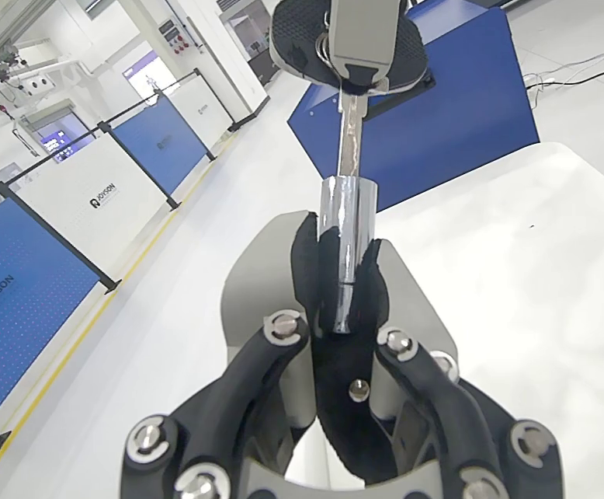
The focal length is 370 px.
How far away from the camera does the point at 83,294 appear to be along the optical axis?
321.1cm

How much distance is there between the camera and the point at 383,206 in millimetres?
758

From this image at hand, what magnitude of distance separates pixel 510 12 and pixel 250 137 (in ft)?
11.389

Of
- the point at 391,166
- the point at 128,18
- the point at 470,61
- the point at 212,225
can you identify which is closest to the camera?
the point at 470,61

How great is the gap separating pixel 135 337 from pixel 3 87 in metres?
6.315

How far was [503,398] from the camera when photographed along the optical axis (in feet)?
1.047

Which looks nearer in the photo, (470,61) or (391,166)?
(470,61)

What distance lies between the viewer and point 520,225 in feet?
1.524

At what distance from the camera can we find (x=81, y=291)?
125.92 inches

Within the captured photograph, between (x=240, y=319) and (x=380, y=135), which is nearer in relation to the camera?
(x=240, y=319)

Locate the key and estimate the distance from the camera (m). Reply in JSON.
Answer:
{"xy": [350, 137], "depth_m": 0.135}

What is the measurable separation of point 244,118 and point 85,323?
457.6 centimetres

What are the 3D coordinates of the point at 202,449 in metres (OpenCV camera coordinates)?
(-0.018, 0.036, 0.068)

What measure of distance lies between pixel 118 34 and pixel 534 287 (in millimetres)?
7422

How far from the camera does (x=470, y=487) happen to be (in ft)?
0.191

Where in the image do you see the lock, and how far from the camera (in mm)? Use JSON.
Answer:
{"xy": [348, 211], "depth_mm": 117}

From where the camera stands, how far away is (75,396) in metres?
2.262

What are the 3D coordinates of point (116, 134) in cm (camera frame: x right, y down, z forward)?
(-201.6, -125.3, 420.3)

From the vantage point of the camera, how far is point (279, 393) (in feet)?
0.266
